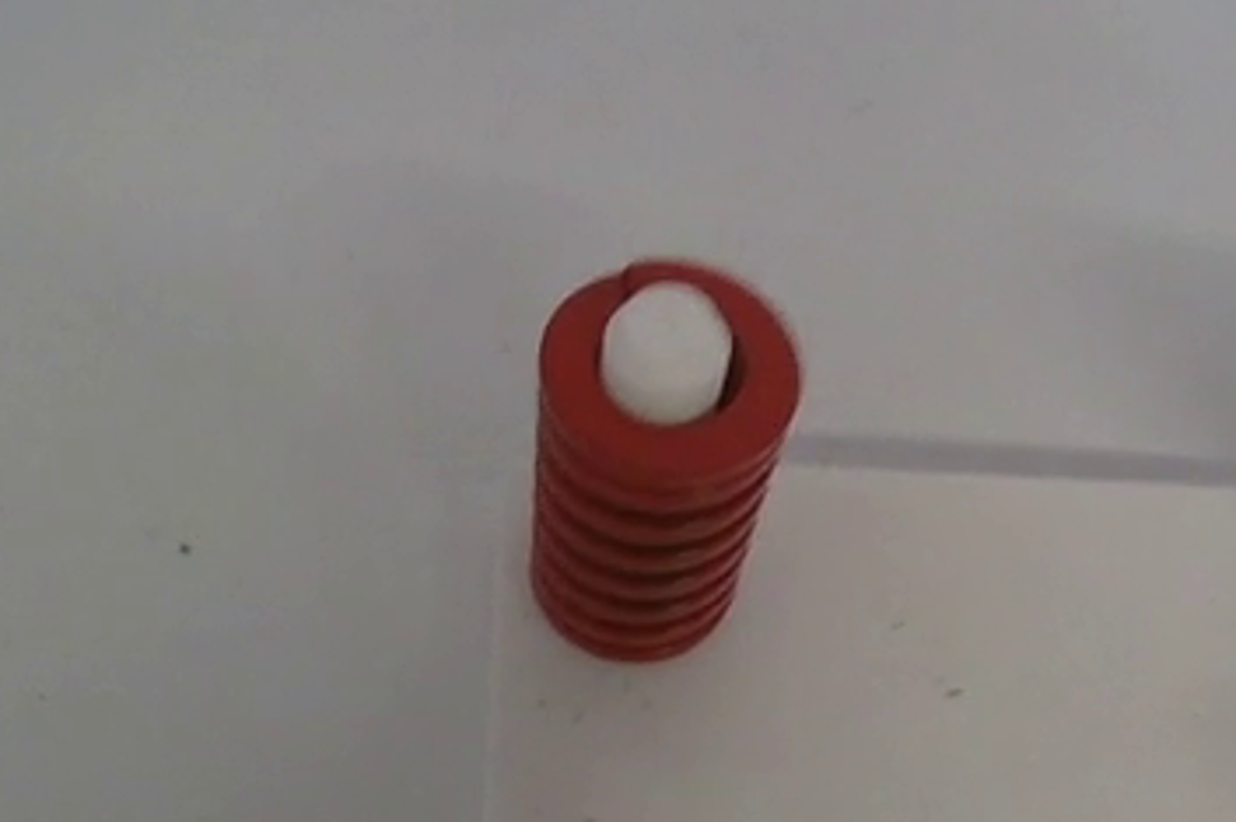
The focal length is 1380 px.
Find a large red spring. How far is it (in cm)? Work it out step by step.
Location: (649, 508)
Edge pixels: (536, 456), (770, 466)
Size in the image = √((770 - 536)² + (466 - 456)²) = 234 px
Physical size ≈ 2.8 cm
Depth = focal length · physical size / size in the image = 1380 · 2.8 / 234 = 16.5 cm
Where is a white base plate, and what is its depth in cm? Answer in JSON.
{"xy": [1017, 753], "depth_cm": 19.8}
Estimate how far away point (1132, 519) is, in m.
0.218
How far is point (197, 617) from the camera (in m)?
0.203
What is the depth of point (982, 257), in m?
0.251
